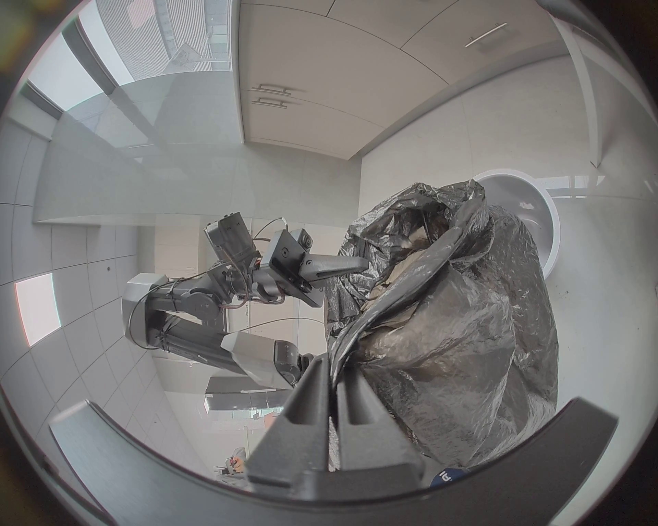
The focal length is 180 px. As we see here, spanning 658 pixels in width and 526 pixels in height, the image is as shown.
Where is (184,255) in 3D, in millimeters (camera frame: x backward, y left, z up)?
(-1983, 1939, 98)

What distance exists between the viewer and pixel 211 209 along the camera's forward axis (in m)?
0.822

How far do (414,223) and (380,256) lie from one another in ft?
0.155

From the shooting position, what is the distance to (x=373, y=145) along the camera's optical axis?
37.87 inches

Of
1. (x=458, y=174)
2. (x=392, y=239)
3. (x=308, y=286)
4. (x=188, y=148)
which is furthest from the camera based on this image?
(x=188, y=148)

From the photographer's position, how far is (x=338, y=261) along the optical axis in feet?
0.616

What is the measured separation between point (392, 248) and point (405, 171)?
2.564ft

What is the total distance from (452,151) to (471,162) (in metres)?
0.098

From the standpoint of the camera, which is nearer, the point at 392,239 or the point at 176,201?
the point at 392,239

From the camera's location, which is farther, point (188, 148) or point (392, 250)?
point (188, 148)

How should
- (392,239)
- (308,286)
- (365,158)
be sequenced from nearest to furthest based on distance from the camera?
(392,239) → (308,286) → (365,158)

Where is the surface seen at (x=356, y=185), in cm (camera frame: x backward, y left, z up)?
(-112.0, -18.9, 51.5)

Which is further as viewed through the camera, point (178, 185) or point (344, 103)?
point (178, 185)

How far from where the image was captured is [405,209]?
0.156 meters

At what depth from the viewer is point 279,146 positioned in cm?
90.7

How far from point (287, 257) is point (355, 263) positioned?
75mm

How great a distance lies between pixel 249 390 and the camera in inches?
96.06

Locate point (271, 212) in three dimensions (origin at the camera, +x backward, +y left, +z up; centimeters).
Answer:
(-94.5, 31.7, 28.1)

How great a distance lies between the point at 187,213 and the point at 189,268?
172.4 cm

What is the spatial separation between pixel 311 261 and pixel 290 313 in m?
2.477

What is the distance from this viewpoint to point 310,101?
0.560 meters

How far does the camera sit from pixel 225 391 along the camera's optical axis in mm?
2233

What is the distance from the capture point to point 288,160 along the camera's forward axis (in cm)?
93.8
